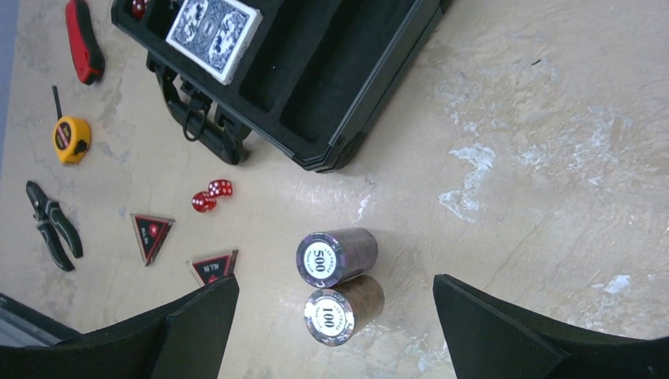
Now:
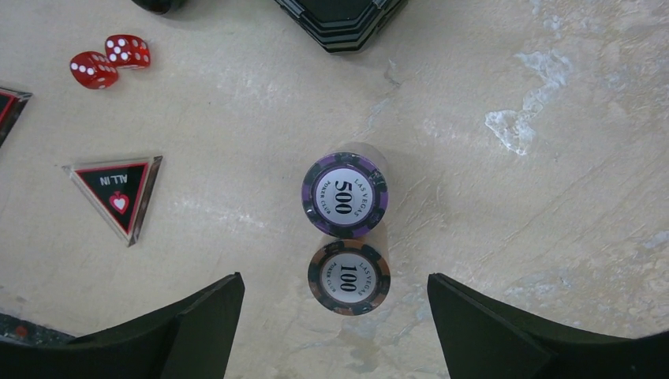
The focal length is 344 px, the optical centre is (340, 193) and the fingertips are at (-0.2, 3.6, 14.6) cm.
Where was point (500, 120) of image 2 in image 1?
[450, 198]
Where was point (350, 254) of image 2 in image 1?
[327, 299]
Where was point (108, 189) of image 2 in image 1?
[208, 274]
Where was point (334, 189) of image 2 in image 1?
[313, 256]
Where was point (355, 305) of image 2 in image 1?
[335, 337]
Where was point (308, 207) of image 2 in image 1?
[300, 269]
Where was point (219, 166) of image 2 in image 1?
[271, 253]
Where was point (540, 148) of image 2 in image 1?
[486, 215]
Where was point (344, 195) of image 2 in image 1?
[319, 259]
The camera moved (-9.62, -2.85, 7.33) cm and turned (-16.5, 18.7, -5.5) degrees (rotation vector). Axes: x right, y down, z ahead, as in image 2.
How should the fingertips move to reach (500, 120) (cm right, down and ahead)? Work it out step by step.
In image 1: (450, 198)
Lens distortion: small
With the camera's turn undone = (450, 198) rotated by (16.5, -18.7, 5.5) degrees = (339, 103)
Parallax in x = 339 - 500 = -161 px
Pixels from centre = 339 - 340 = -1 px
Depth = (focal length * move right - pixels from centre * move ahead) / parallax = (344 * (-9.62) - (-1) * 7.33) / (-161) = (-3309.28 - (-7.33)) / (-161) = -3301.95 / (-161) = 20.5 cm
Right of the camera = (x - centre x) * depth / focal length = (500 - 340) * 20.5 / 344 = 9.5 cm
Down from the camera = (y - centre y) * depth / focal length = (120 - 193) * 20.5 / 344 = -4.4 cm
Offset = (right, down, depth) - fingertips = (9.5, -4.4, 20.5) - (-0.2, 3.6, 14.6) = (9.7, -8.0, 5.9) cm
Would the fingertips close on that exact spot? no
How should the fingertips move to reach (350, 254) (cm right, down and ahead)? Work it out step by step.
In image 1: (327, 299)
Lens distortion: small
With the camera's turn undone = (327, 299) rotated by (16.5, -18.7, 5.5) degrees = (206, 192)
Parallax in x = 206 - 350 = -144 px
Pixels from centre = 206 - 340 = -134 px
Depth = (focal length * move right - pixels from centre * move ahead) / parallax = (344 * (-9.62) - (-134) * 7.33) / (-144) = (-3309.28 - (-982.22)) / (-144) = -2327.06 / (-144) = 16.2 cm
Right of the camera = (x - centre x) * depth / focal length = (350 - 340) * 16.2 / 344 = 0.5 cm
Down from the camera = (y - centre y) * depth / focal length = (254 - 193) * 16.2 / 344 = 2.9 cm
Offset = (right, down, depth) - fingertips = (0.5, 2.9, 16.2) - (-0.2, 3.6, 14.6) = (0.7, -0.7, 1.6) cm
Would the fingertips close on that exact spot? no
